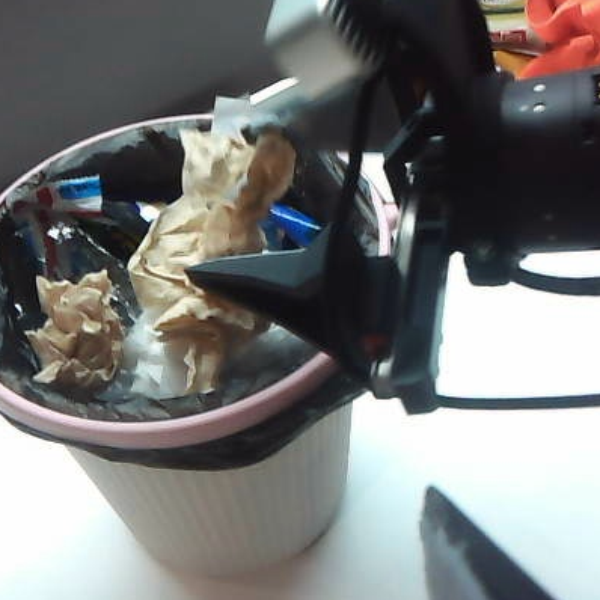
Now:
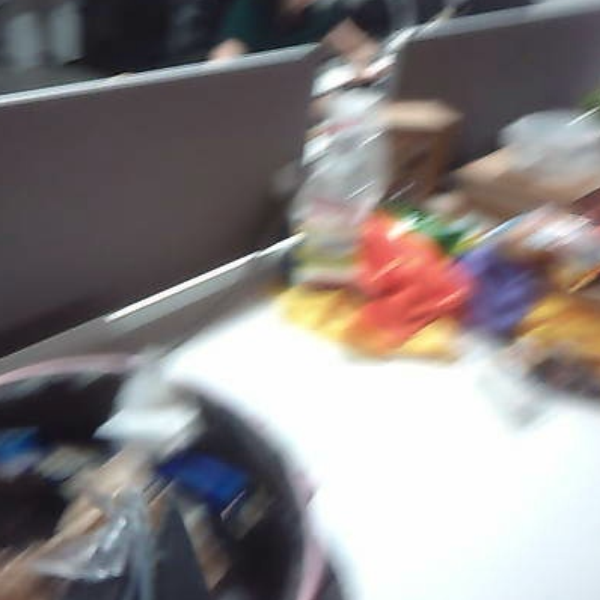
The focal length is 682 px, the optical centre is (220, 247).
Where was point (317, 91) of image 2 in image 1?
out of view
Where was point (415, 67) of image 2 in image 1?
out of view
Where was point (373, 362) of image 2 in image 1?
hidden
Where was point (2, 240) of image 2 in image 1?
[128, 22]
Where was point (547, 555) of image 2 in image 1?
out of view
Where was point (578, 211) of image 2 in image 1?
out of view
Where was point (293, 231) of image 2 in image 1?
out of view
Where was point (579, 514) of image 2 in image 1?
out of view
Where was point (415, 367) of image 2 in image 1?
hidden
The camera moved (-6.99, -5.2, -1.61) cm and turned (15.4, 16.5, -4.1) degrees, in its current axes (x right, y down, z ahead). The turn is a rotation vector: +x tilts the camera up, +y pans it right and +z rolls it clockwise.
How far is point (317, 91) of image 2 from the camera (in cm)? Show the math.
Match in image 1: out of view, so can't triangulate
Depth ≈ 103.0 cm
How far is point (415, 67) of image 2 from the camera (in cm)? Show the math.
Match in image 1: out of view, so can't triangulate
Depth ≈ 116.5 cm
